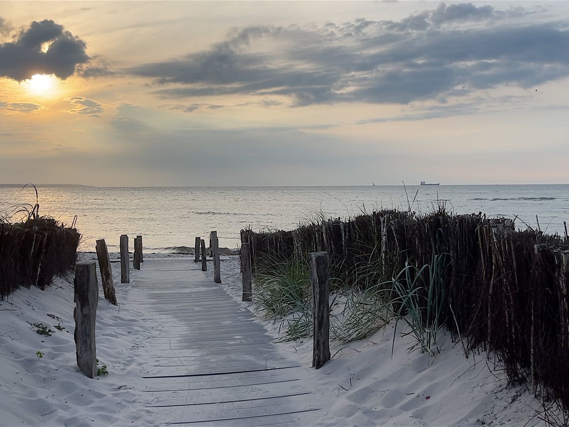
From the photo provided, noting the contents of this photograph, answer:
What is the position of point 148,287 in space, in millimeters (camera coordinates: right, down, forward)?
(-3208, 1742, 12137)

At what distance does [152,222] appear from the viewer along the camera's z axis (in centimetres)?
4437

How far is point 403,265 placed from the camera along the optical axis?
5.40 m

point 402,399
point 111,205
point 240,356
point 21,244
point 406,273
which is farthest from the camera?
point 111,205

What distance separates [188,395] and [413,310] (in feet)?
7.66

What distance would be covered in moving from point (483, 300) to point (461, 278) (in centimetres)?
39

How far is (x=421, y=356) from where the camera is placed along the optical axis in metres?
4.76

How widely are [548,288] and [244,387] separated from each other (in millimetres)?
3058

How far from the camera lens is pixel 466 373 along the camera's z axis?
421 cm

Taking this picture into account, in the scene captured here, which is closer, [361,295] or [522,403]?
[522,403]

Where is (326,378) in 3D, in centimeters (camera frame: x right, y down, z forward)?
(43, 170, 520)

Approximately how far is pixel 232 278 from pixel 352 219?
21.4 feet

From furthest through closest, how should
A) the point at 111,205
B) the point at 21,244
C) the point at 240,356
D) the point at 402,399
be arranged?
the point at 111,205 > the point at 21,244 > the point at 240,356 > the point at 402,399

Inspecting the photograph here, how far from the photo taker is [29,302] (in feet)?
22.7

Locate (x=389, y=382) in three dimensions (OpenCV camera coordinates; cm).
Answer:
(97, 156, 465)

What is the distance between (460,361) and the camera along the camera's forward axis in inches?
173

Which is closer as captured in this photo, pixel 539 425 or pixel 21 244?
pixel 539 425

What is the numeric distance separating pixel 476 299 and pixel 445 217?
2.83ft

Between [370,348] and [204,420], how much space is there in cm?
197

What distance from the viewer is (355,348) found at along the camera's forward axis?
5661 millimetres

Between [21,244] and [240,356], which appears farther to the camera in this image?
[21,244]

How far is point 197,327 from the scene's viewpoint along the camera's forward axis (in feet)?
25.5

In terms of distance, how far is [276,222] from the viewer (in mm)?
43556
